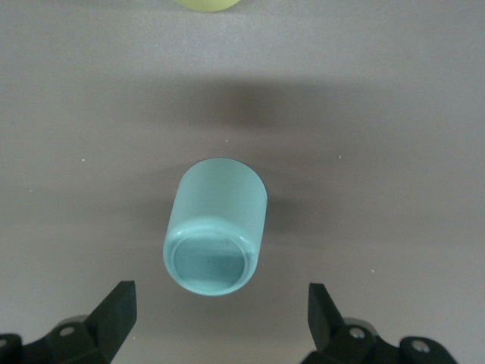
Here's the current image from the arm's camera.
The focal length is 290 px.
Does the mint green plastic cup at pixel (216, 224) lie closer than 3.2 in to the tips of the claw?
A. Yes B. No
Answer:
A
